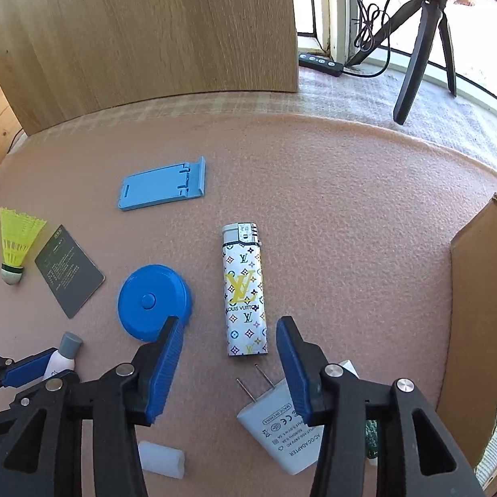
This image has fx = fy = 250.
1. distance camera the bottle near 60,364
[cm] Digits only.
14.2
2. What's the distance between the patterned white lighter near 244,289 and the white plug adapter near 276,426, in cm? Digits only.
7.8
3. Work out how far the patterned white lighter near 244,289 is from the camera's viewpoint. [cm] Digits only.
14.1
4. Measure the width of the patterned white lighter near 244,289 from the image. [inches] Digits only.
0.9
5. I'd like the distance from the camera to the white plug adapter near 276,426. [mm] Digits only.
99
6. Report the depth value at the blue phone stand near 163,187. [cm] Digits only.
19.2
